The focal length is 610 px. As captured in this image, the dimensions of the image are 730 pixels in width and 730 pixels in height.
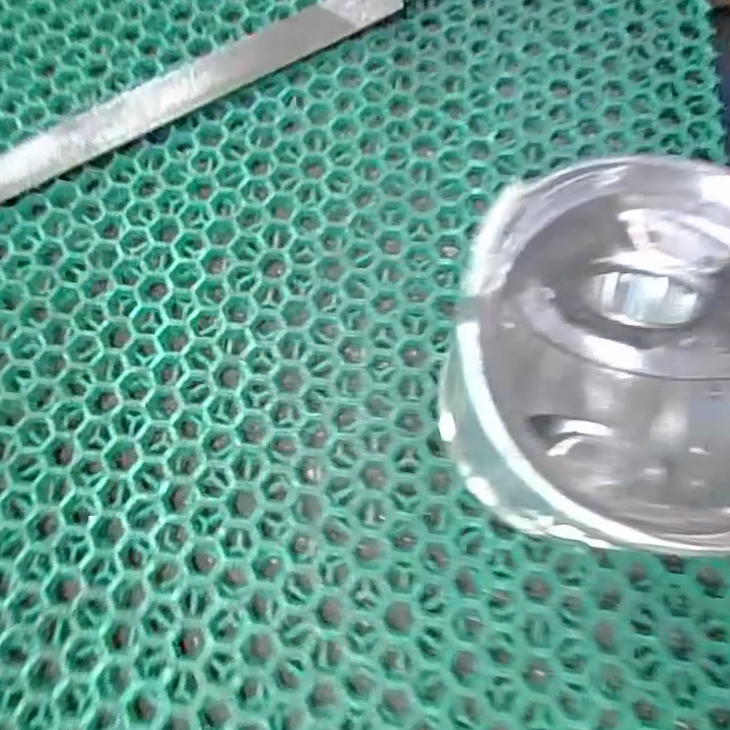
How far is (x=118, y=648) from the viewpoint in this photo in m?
0.191

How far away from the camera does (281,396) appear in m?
0.206

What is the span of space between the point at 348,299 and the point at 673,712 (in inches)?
6.26

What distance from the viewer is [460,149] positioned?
23.0 centimetres

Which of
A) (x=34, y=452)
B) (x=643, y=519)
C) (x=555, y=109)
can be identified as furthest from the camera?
(x=555, y=109)

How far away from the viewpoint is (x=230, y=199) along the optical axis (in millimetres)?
228

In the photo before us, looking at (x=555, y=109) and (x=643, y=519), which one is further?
(x=555, y=109)

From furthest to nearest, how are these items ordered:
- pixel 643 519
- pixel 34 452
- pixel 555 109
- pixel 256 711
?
pixel 555 109 → pixel 34 452 → pixel 256 711 → pixel 643 519

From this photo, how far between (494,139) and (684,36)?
3.60 inches

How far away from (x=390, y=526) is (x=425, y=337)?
0.064 meters

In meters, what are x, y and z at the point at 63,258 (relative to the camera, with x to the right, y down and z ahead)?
(-0.111, -0.040, 0.224)

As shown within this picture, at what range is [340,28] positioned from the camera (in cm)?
23.8

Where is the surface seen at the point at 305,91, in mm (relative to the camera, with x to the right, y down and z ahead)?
(-24, -109, 239)

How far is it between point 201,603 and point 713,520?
14.6 cm

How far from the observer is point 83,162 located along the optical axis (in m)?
0.229

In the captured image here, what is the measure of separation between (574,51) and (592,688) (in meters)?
0.231

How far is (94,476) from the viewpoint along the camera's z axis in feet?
0.671

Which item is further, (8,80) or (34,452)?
(8,80)

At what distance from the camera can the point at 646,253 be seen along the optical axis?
0.141 m

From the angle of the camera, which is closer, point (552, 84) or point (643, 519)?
point (643, 519)

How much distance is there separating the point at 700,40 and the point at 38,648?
12.70 inches

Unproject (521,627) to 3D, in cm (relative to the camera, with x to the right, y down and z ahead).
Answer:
(4.7, 7.9, 18.6)

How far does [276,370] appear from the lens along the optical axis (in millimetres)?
208
